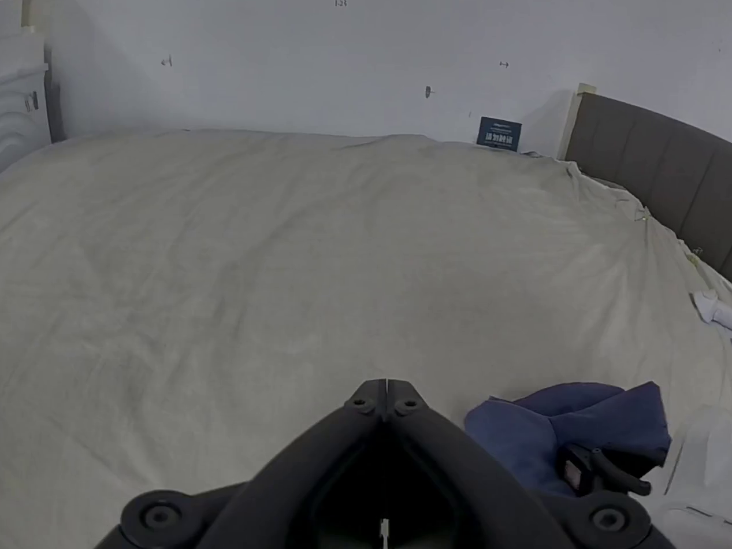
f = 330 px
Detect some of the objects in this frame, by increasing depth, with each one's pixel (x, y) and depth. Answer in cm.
1. blue cloth: [526, 434]; 20.8 cm
2. dark blue sign: [500, 134]; 118.5 cm

